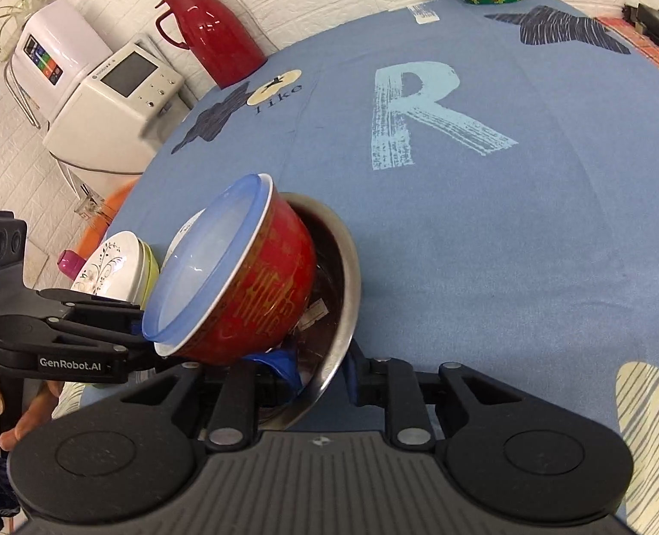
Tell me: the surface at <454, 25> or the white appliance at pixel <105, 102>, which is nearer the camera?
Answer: The surface at <454, 25>
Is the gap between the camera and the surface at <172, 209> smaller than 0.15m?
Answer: No
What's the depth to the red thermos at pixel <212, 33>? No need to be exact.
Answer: 0.53m
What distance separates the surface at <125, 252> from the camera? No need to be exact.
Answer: 0.32m
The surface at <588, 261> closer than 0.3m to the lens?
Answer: Yes
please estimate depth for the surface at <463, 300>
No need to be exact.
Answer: 0.15m
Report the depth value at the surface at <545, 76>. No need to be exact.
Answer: 0.21m
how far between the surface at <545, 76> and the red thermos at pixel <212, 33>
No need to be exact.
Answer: 0.65m
